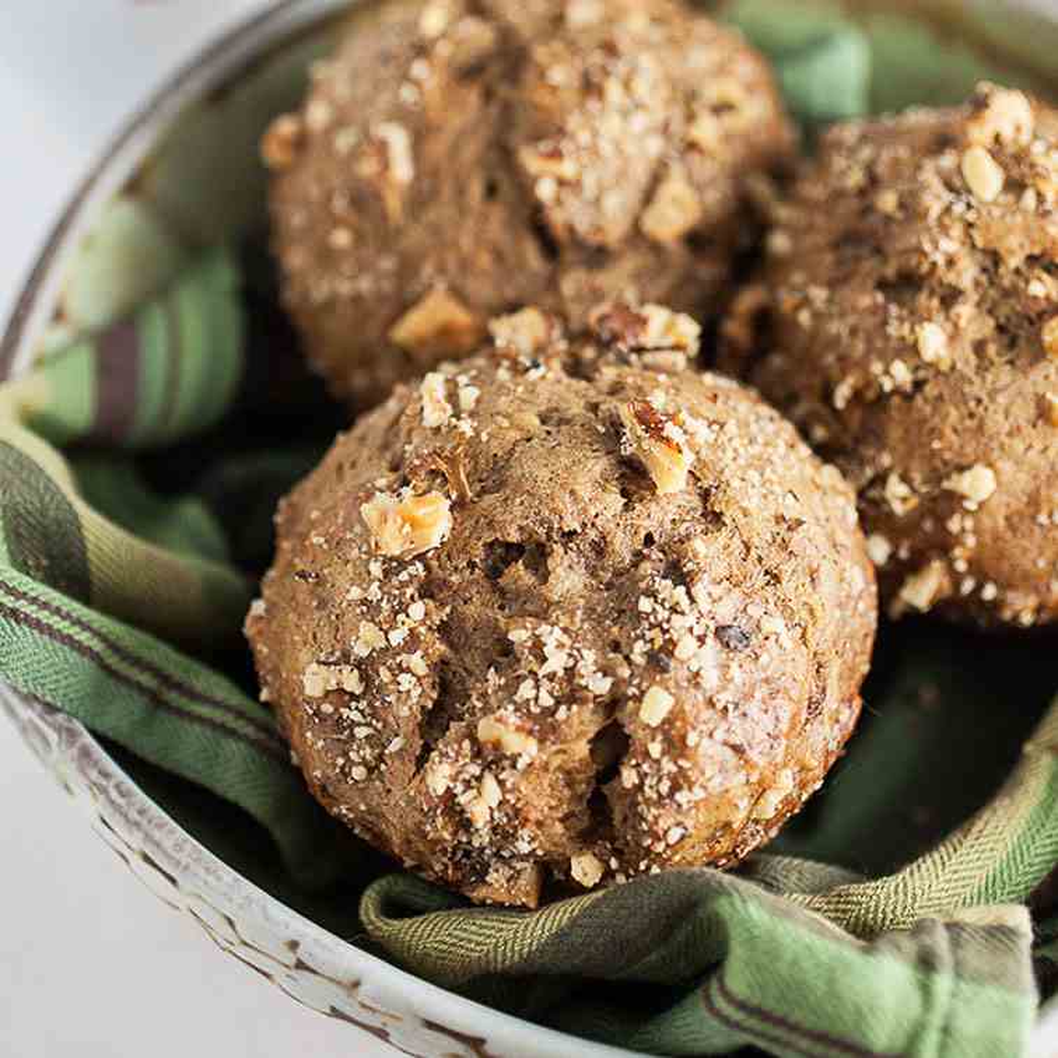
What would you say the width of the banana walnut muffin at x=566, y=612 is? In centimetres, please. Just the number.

7.2

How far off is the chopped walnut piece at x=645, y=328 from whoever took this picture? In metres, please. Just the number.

0.279

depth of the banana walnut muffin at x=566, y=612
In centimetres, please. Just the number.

25.1

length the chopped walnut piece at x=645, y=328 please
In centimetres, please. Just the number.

1.4

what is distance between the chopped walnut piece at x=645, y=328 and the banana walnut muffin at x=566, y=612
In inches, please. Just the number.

1.8

